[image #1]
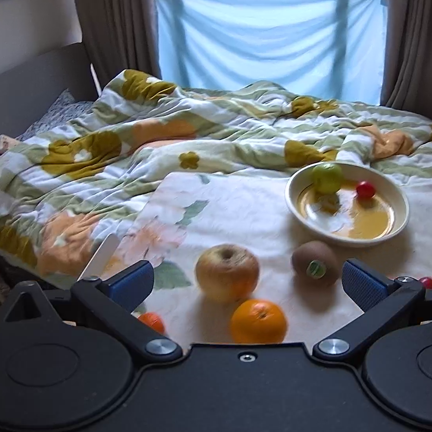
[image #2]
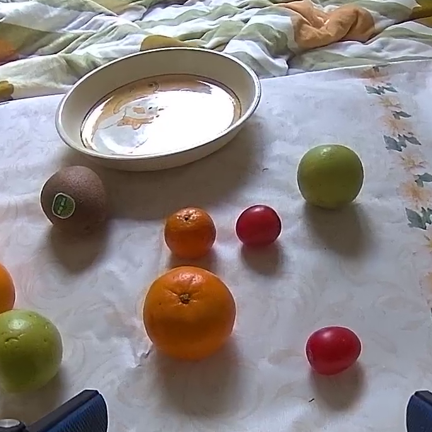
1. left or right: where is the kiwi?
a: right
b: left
b
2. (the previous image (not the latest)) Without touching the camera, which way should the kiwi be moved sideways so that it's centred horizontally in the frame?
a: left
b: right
a
